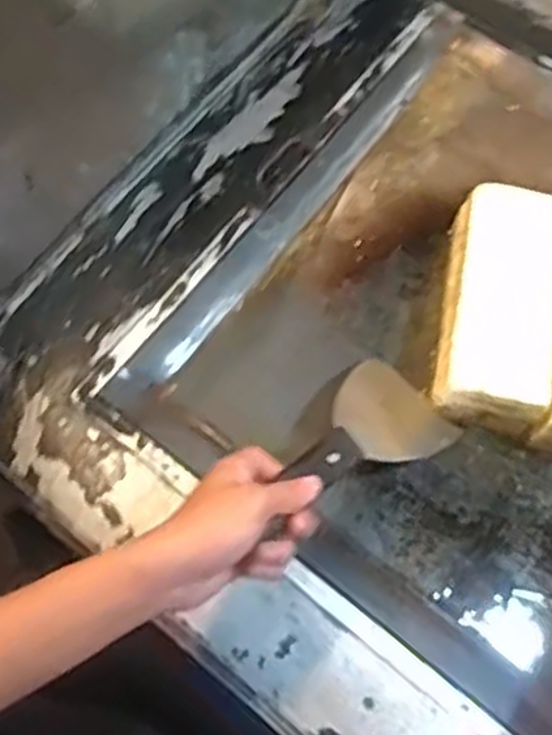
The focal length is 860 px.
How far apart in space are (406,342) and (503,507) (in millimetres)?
149

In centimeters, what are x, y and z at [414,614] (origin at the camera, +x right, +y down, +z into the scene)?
(9.7, 17.3, 64.6)

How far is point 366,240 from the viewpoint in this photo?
755mm

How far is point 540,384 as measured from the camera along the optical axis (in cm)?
64.6

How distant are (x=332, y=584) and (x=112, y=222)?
351mm

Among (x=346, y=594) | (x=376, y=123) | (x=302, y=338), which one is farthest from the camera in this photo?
(x=376, y=123)

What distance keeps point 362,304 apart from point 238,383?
0.425 feet

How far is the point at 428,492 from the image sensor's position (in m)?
0.681

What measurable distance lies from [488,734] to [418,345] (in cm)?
28.8

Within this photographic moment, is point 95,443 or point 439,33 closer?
point 95,443

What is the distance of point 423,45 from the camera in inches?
32.45

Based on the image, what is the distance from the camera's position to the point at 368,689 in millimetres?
614

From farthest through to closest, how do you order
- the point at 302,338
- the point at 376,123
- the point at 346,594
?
the point at 376,123
the point at 302,338
the point at 346,594

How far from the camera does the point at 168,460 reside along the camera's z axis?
665 millimetres

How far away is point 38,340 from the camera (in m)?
0.695

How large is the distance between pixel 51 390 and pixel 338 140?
34.8cm

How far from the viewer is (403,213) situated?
76.8cm

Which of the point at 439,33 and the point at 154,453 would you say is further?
the point at 439,33

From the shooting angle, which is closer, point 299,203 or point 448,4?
point 299,203

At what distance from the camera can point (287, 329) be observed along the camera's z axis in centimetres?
72.0

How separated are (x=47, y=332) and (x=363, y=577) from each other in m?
0.313

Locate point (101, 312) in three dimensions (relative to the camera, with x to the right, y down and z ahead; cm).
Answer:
(-14.7, -4.6, 70.5)

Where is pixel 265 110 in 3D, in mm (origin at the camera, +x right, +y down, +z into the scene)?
(-10, -243, 787)
